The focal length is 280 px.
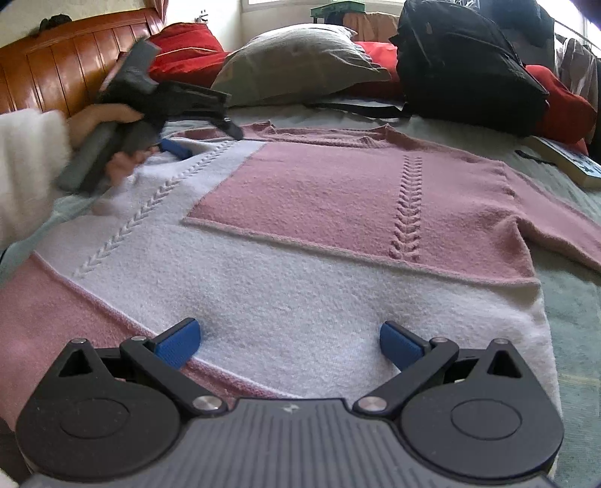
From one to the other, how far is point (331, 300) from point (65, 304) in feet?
0.633

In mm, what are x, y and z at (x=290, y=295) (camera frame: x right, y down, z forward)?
(0, 22, 160)

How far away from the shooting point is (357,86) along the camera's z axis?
54.4 centimetres

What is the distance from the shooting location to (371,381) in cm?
11.9

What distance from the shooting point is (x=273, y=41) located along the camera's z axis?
0.579 meters

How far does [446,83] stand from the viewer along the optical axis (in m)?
0.389

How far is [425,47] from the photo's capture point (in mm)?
380

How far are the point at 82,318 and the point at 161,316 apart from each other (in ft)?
0.216

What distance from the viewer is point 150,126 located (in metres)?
0.246

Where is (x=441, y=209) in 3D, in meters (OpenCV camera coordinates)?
(0.127, -0.040, 0.209)

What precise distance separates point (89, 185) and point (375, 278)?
266 mm

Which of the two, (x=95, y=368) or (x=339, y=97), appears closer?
(x=95, y=368)

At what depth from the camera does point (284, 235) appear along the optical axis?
0.650 feet

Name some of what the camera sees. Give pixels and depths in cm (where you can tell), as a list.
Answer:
- wooden headboard (56,71)
- grey pillow (296,60): 52.7 cm
- black backpack (469,63): 34.6 cm
- book (567,160)

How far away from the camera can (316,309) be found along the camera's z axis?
152 millimetres

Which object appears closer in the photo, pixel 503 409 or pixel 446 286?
pixel 503 409

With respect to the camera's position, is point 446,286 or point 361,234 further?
point 361,234

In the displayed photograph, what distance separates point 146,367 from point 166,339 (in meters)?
0.032
